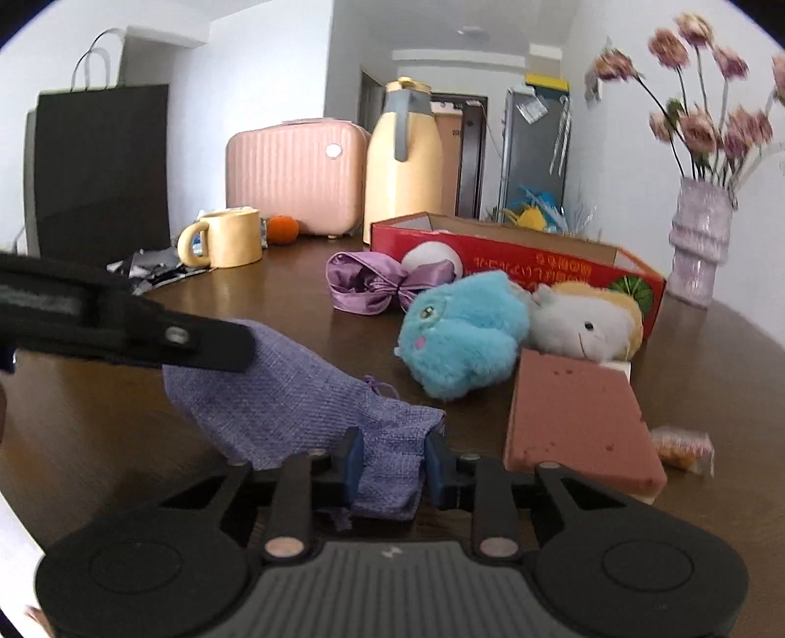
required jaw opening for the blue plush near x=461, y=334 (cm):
8.7
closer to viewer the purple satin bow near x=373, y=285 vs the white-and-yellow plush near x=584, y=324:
white-and-yellow plush
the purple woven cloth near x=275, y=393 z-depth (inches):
5.7
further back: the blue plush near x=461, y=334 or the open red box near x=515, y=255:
open red box
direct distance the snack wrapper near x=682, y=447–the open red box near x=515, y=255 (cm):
25.2
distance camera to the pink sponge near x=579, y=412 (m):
0.154
